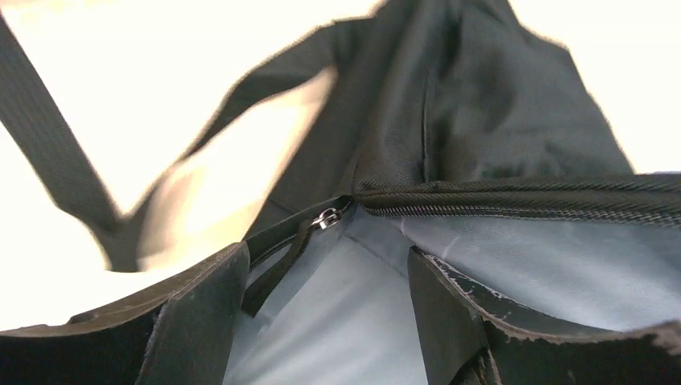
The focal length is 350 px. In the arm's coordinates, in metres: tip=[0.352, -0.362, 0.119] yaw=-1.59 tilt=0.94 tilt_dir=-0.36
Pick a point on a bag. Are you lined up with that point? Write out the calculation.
Bag: pixel (454, 118)
Where the gripper would land if lowered straight down: (311, 245)
Error right in the picture ~ 0.097 m
Error up in the picture ~ 0.075 m
Picture right, in the arm's axes = (cos(yaw), sin(yaw)) = (cos(-1.59), sin(-1.59)) = (-0.019, -1.000)
Picture up, in the arm's axes = (-sin(yaw), cos(yaw)) = (1.000, -0.019)
Move = error right * picture right + error up * picture up = 0.097 * (-0.019, -1.000) + 0.075 * (1.000, -0.019) = (0.073, -0.098) m
Goal = tip + move = (0.352, -0.362) + (0.073, -0.098) = (0.425, -0.460) m
Distance to move = sqrt(0.073**2 + (-0.098)**2) = 0.122 m
Lined up (within 0.02 m)? 0.122 >= 0.02, so no
